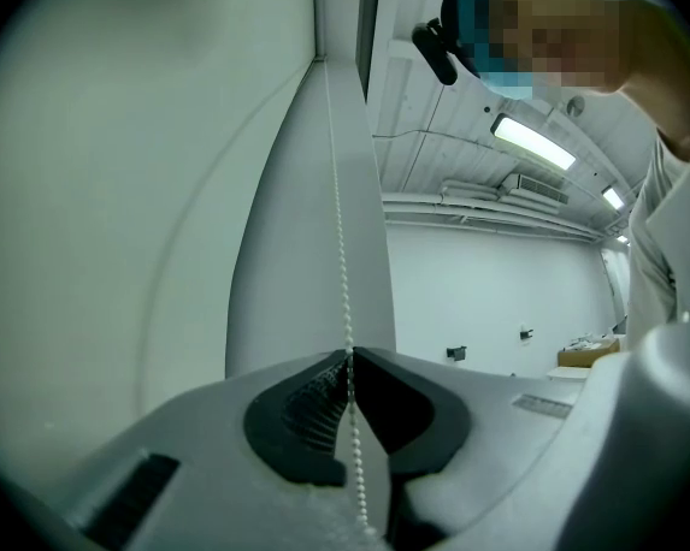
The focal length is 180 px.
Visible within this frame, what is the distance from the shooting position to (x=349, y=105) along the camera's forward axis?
1.189 ft

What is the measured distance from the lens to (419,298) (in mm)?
1733

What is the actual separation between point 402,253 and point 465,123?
1362 millimetres

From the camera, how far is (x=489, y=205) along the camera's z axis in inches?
63.75

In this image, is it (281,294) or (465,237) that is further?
(465,237)

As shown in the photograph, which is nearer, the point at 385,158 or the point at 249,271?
the point at 249,271

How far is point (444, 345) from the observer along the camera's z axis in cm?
160.1

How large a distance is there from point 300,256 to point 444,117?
1.713m

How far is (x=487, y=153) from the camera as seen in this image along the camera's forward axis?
129.5cm

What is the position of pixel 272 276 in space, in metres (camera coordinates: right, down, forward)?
(-0.096, 0.001, 0.231)

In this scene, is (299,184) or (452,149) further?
(452,149)

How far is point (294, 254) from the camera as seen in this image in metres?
0.241

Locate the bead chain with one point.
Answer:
[342,236]

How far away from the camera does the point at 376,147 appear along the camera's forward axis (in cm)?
139.3

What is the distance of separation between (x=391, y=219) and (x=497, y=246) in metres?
1.533

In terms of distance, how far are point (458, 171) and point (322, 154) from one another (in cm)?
197.8

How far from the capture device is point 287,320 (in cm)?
21.5

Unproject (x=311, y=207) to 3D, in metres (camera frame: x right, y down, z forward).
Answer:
(-0.052, -0.104, 0.263)
